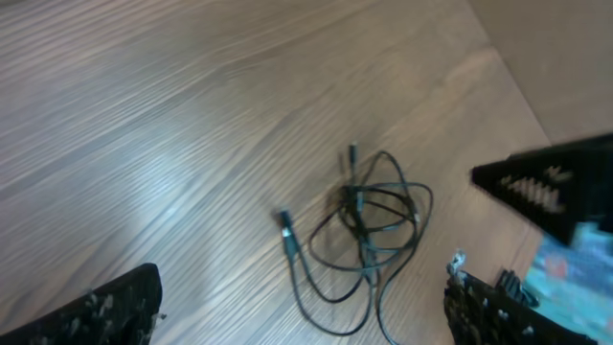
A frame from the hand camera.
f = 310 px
Tell me how far into the scene the spot at (302, 330) sits, measured from the camera. Roughly is fine.

I'd say 40 centimeters.

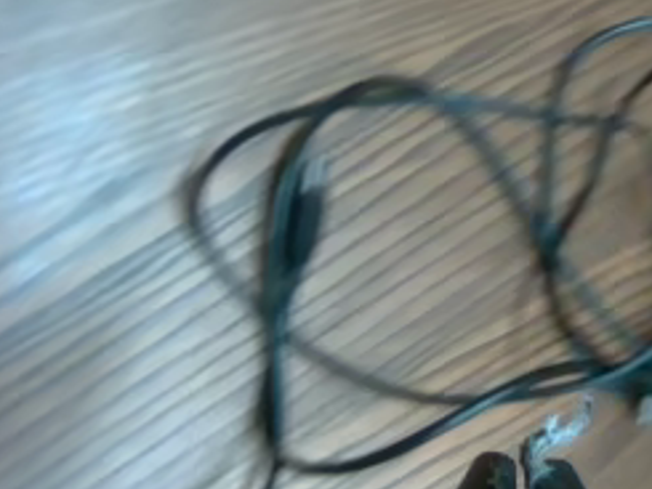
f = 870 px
Tell me how far into the scene the spot at (451, 469) sits, measured from the camera. Roughly is fine.

I'd say 37 centimeters.

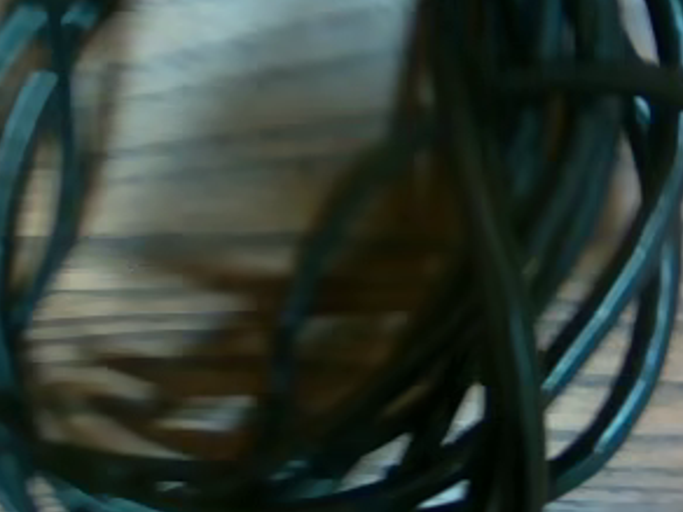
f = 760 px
Tell me how far into the scene the spot at (649, 281) sits, measured from the camera. Roughly is fine.

I'd say 13 centimeters.

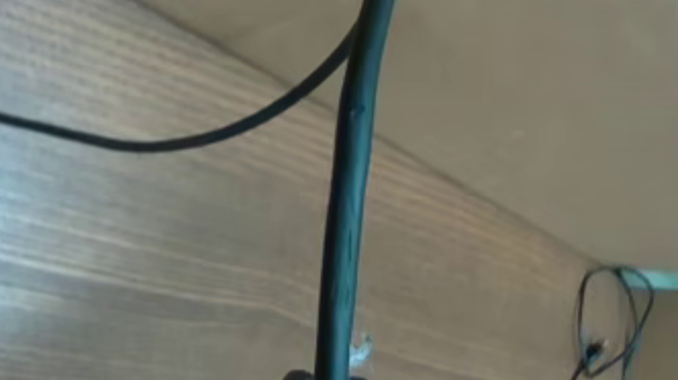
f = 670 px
Tell me how far into the scene the spot at (80, 62) sits, measured from the camera. Roughly is fine.

I'd say 36 centimeters.

